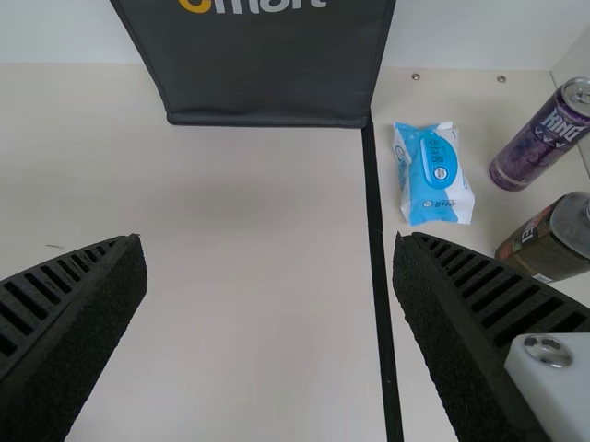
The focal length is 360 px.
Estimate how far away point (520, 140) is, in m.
0.44
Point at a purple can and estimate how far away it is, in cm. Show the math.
Position in the image: (560, 124)
Edge pixels: (531, 120), (565, 153)
Size in the image = √((565 - 531)² + (153 - 120)²) = 47 px
True size ≈ 5.2 cm
Depth = focal length × true size / size in the image = 360 × 5.2 / 47 = 39.8 cm
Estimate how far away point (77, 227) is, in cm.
46.9
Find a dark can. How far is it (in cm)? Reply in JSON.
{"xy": [548, 249], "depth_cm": 35.5}
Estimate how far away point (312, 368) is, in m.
0.40
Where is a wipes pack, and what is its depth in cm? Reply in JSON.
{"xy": [437, 193], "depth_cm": 43.9}
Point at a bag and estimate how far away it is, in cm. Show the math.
Position in the image: (230, 62)
Edge pixels: (146, 63), (380, 63)
Size in the image = 380 - 146 = 234 px
True size ≈ 28.9 cm
Depth = focal length × true size / size in the image = 360 × 28.9 / 234 = 44.5 cm
